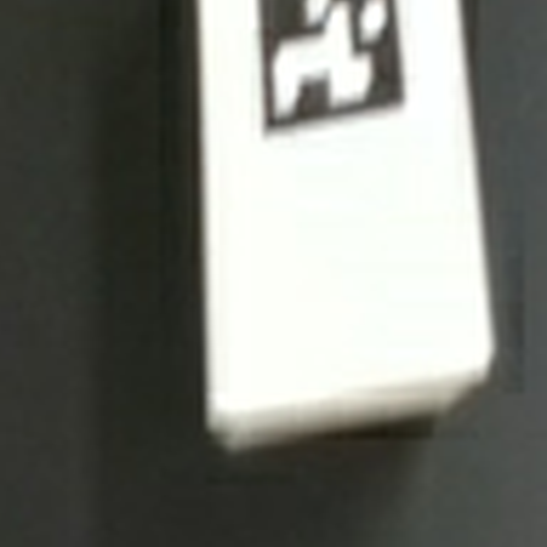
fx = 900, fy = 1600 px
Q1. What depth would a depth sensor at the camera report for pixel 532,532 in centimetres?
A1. Around 14.1 cm.

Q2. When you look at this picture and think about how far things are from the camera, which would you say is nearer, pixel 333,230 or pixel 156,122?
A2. Pixel 333,230, I think.

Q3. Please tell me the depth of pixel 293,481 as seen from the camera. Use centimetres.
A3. It's 14.6 cm away.

